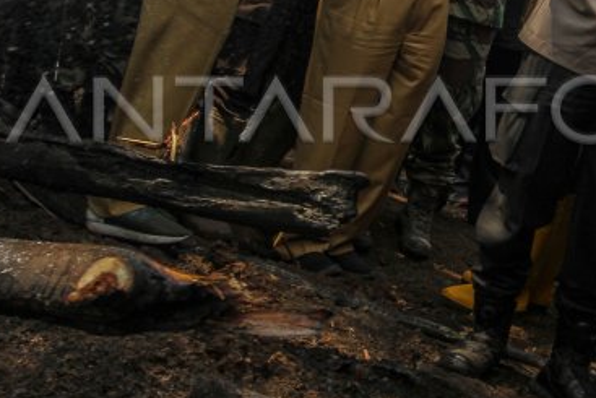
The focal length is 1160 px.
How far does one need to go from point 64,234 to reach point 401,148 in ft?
5.87

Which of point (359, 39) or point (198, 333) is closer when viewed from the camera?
point (198, 333)

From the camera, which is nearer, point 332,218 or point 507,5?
point 332,218

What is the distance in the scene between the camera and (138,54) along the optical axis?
5.06m

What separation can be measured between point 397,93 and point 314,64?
433mm

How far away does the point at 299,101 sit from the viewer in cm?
577

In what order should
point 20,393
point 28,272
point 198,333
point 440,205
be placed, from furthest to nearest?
point 440,205 → point 198,333 → point 20,393 → point 28,272

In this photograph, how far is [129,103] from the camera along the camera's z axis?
5073 millimetres

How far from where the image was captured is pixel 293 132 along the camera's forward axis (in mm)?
5717

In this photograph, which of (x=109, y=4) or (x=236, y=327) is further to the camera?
(x=109, y=4)

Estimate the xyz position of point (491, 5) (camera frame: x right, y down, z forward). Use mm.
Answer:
(1009, -1009, 5959)

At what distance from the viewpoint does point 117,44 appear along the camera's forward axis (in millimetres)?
5696

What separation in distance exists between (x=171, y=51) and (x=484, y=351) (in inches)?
74.1

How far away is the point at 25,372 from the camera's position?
3.26m

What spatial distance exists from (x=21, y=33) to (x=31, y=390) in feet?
8.77

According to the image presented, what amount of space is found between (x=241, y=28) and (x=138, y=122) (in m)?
1.56

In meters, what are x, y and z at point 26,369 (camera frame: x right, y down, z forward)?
(-0.74, 0.46, 3.29)

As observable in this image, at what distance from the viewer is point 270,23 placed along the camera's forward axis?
5.79m

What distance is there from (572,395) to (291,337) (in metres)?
1.21

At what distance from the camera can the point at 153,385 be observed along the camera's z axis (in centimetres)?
335

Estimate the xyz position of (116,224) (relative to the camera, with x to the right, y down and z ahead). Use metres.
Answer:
(-0.74, 0.10, 4.83)

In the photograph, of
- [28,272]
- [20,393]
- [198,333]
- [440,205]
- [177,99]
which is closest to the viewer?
[28,272]

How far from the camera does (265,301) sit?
4.36 m
